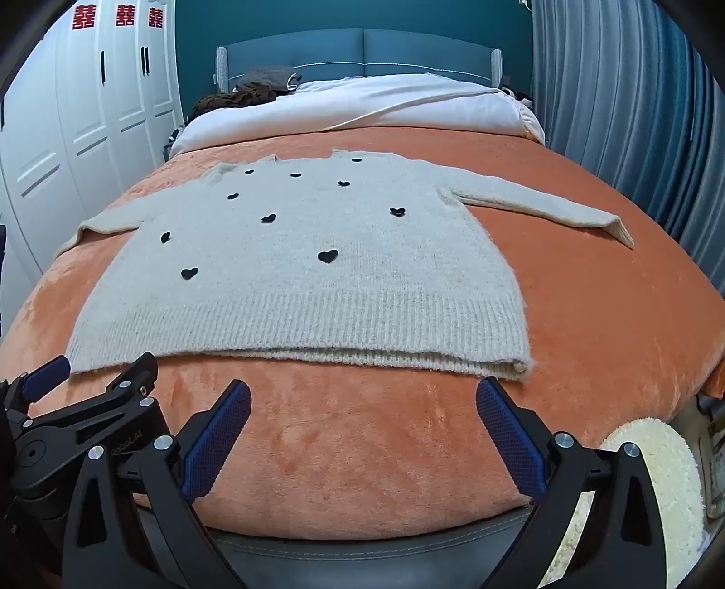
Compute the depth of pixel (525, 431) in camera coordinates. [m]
Around 0.072 meters

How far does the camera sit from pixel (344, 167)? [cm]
Around 49.0 centimeters

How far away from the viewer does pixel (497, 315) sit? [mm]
Around 213 millimeters

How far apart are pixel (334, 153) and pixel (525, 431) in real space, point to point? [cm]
Around 62.6 centimeters

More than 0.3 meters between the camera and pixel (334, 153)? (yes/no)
Yes

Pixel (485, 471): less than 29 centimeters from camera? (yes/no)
Yes

